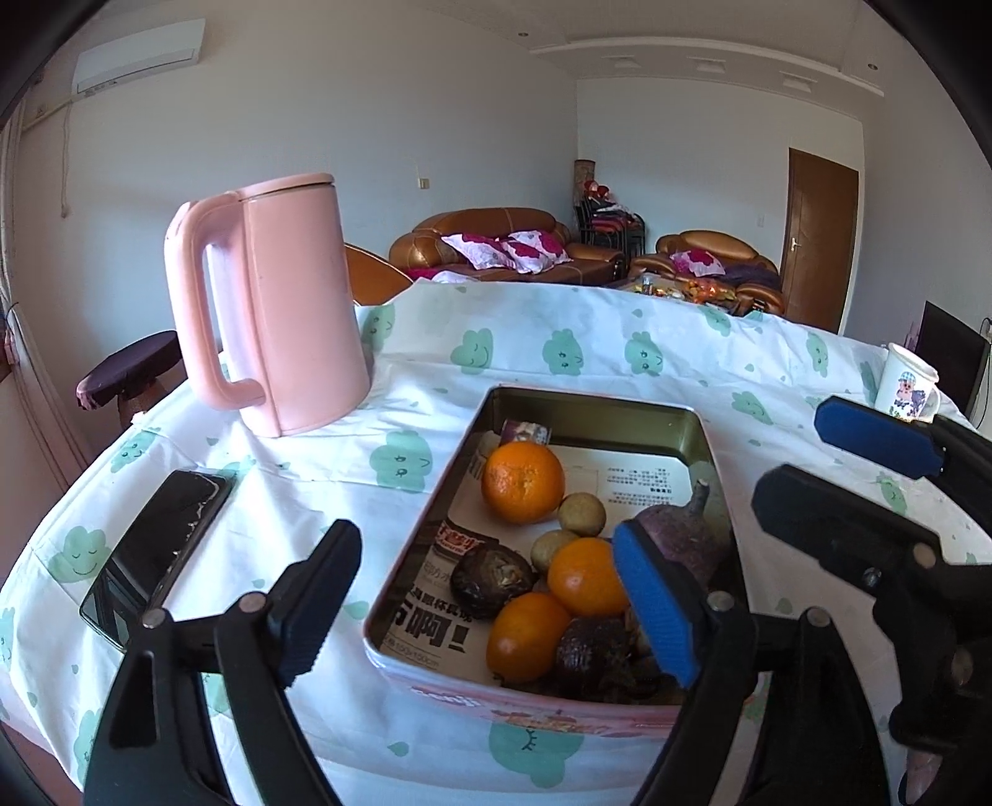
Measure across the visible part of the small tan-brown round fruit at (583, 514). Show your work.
True size ≈ 2.6 cm
Edges: (558, 514), (606, 514)
Apparent size = 606 - 558 = 48 px
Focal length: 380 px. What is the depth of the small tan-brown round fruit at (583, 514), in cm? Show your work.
Distance from the camera = focal length * true size / apparent size = 380 * 2.6 / 48 = 20.6 cm
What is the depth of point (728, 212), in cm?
302.4
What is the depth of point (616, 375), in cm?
37.2
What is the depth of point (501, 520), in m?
0.22
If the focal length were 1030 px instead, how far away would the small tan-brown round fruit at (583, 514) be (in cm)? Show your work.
Distance from the camera = focal length * true size / apparent size = 1030 * 2.6 / 48 = 55.8 cm
